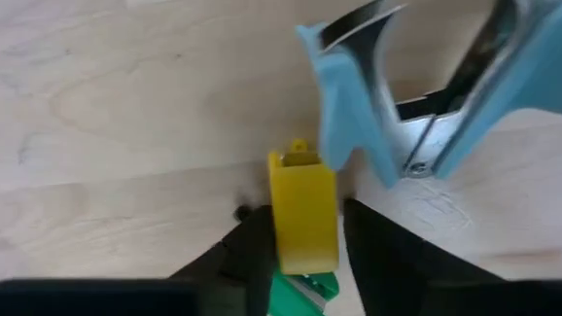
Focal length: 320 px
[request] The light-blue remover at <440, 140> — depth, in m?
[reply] It's 0.074 m away.
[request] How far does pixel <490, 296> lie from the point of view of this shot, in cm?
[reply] 4.1 cm.
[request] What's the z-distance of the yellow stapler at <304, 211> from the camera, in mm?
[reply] I'd estimate 86 mm.
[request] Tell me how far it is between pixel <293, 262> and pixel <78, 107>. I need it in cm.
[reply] It comes to 7.4 cm.
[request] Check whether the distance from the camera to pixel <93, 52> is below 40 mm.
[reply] no
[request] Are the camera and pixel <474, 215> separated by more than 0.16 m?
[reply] no
